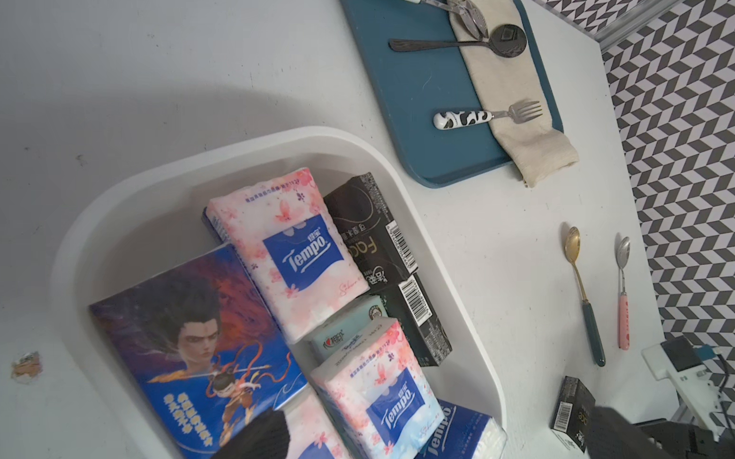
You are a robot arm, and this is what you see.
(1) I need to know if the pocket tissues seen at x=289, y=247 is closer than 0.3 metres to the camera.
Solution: yep
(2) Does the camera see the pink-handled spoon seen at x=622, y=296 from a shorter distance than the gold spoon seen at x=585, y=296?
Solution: nope
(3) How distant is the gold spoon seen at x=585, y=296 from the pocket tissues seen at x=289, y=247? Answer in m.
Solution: ~0.41 metres
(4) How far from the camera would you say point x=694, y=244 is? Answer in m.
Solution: ~0.52 metres
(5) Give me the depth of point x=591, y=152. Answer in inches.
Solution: ~19 inches
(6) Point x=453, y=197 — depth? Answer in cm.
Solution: ~32 centimetres
